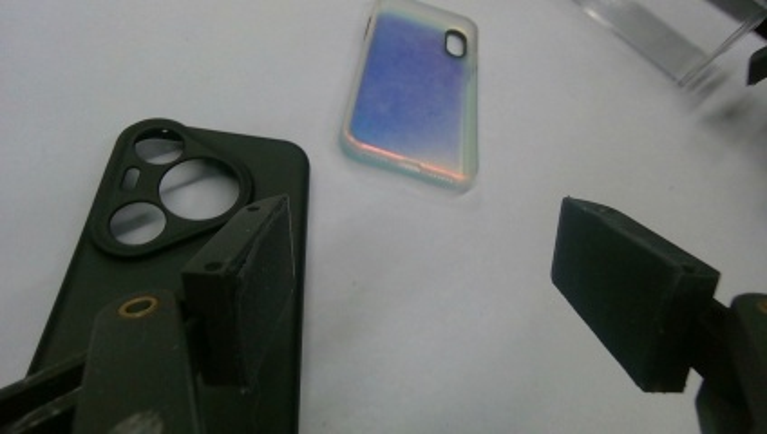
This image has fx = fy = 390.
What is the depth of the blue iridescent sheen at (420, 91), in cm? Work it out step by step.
Physical size ≈ 7.7 cm
Endpoints: (356, 75), (477, 106)
Apparent size = sqrt((477 - 356)^2 + (106 - 75)^2) = 125 px
Distance = focal length * physical size / apparent size = 390 * 7.7 / 125 = 24.0 cm
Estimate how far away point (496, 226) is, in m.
0.201
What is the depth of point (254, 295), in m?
0.074
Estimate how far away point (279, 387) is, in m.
0.131
